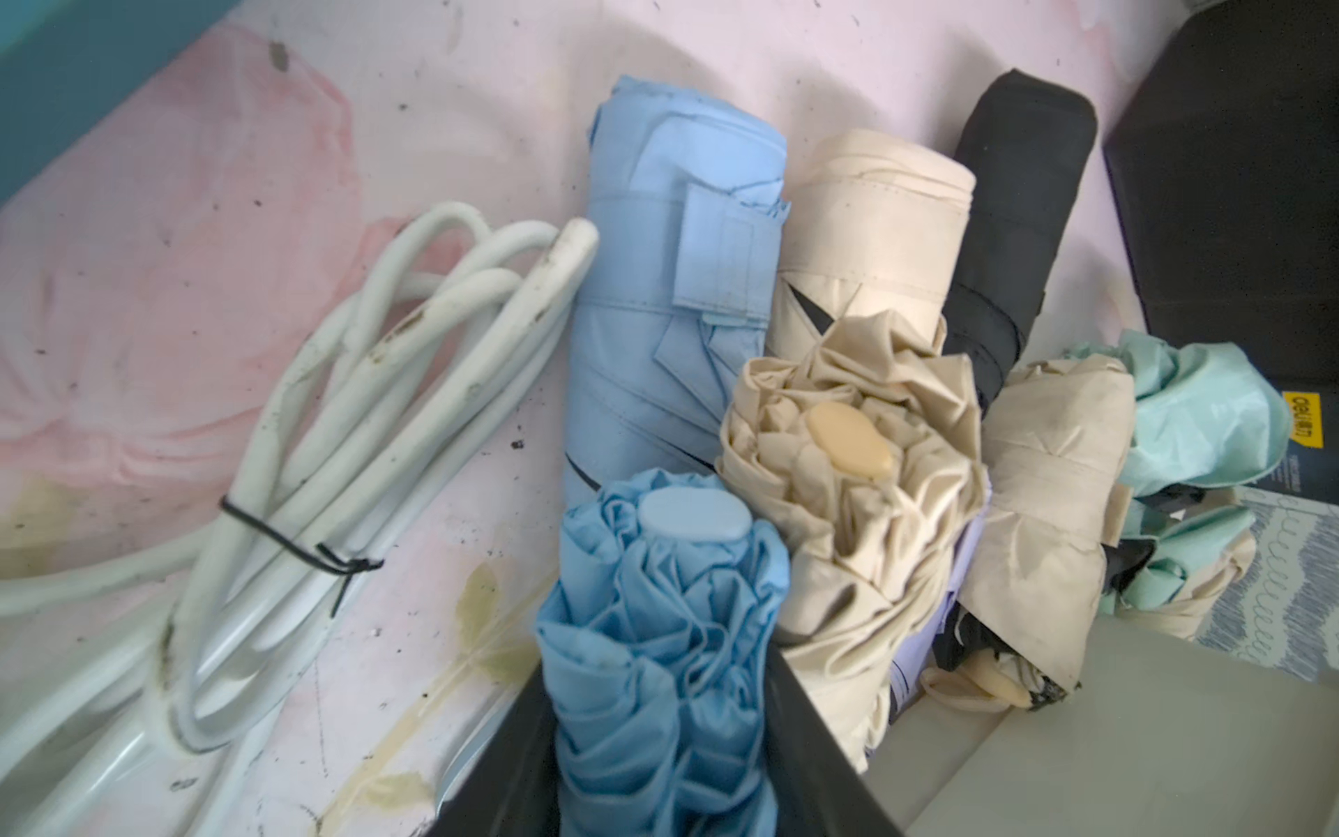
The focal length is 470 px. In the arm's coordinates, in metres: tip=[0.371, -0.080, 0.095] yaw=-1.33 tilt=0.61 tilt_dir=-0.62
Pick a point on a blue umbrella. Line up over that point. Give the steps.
Blue umbrella: at (653, 638)
Where the gripper would land: (660, 673)
Gap right in the image ≈ -0.012 m
Gap up in the image ≈ 0.019 m
Image right, in the arm's axes = (cos(yaw), sin(yaw)) = (cos(-1.33), sin(-1.33)) = (0.238, -0.971)
Image up, in the arm's axes = (-sin(yaw), cos(yaw)) = (0.971, 0.238)
Move = gap right × image right + gap up × image up = -0.012 × (0.238, -0.971) + 0.019 × (0.971, 0.238) = (0.016, 0.016) m
New position = tip + move = (0.371, -0.080) + (0.016, 0.016) = (0.387, -0.064) m
Distance to move = √(0.016² + 0.016²) = 0.023 m
Lined up before the move (within 0.02 m)? 0.023 ≥ 0.02, so no
